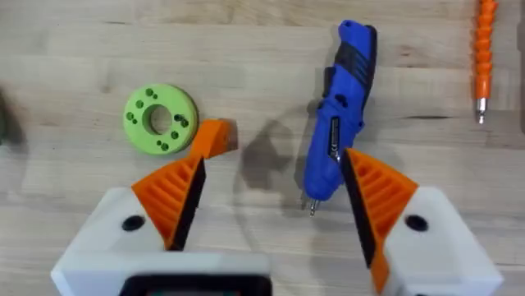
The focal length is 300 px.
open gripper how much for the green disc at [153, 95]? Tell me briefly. Close to 9.1 centimeters.
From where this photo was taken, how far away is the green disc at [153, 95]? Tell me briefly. Depth: 36.6 centimeters.
